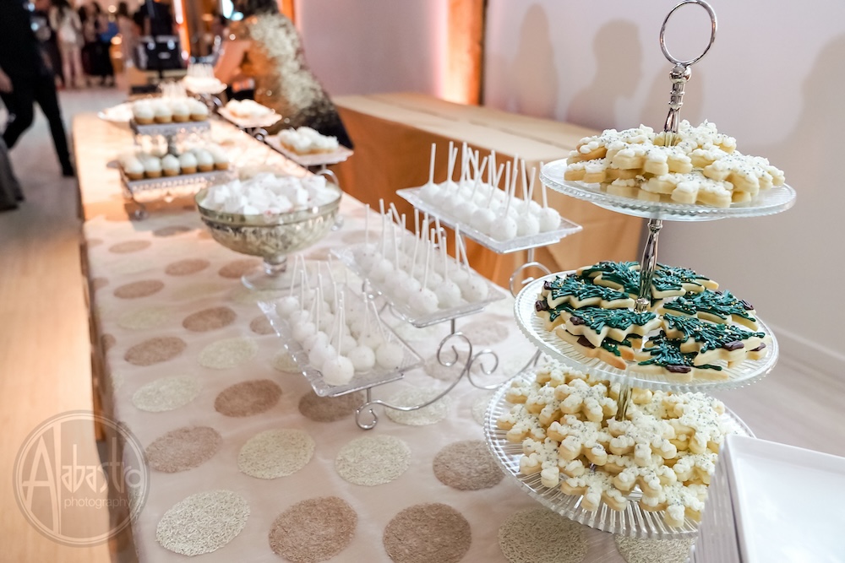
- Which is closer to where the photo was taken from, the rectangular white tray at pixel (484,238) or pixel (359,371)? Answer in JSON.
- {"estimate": "pixel (359,371)"}
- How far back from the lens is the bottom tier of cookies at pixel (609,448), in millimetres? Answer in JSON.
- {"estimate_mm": 872}
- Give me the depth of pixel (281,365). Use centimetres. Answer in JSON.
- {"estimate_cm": 119}
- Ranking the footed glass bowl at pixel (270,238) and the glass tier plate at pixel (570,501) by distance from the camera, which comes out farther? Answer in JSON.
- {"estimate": "footed glass bowl"}
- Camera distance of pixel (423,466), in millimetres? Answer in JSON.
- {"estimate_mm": 981}
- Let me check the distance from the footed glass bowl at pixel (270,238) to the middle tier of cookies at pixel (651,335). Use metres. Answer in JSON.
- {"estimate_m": 0.69}
